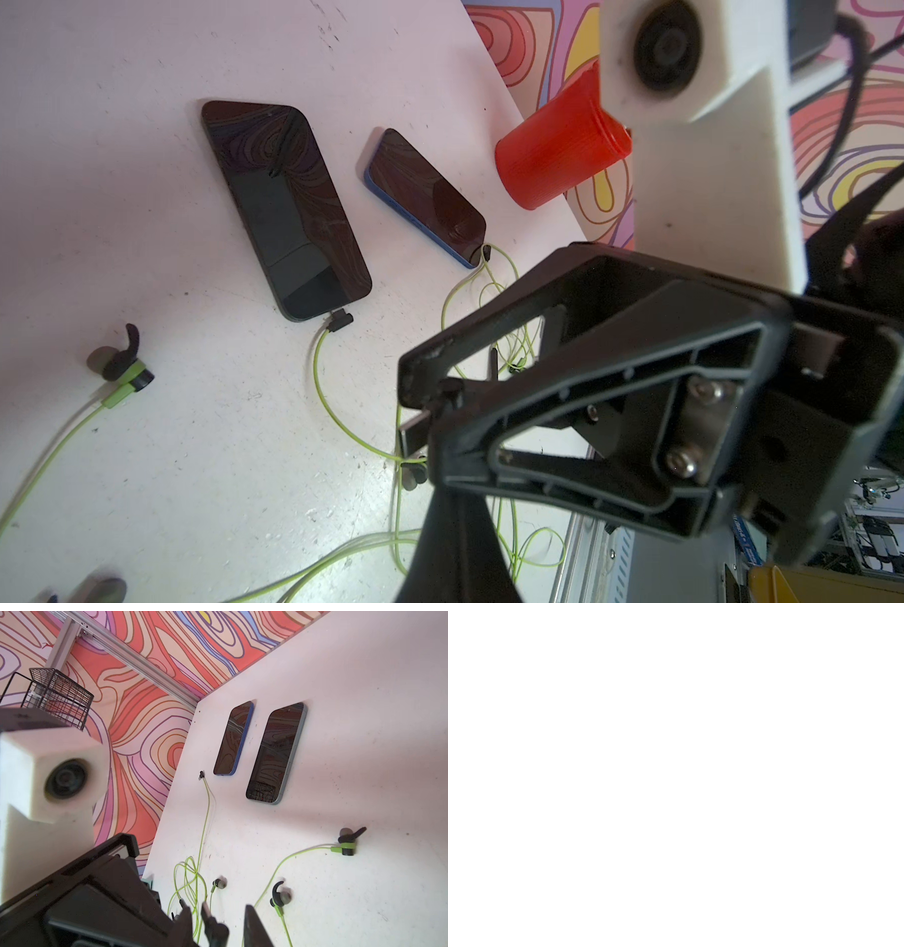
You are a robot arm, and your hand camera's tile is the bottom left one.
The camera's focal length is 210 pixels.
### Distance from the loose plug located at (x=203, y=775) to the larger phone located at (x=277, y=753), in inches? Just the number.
9.0

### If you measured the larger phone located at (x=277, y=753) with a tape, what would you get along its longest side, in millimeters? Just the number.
151

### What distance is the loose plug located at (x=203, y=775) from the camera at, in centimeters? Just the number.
51.3

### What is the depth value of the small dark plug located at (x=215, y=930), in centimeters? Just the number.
9.3

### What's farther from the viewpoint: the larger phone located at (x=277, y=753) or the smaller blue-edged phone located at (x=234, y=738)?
smaller blue-edged phone

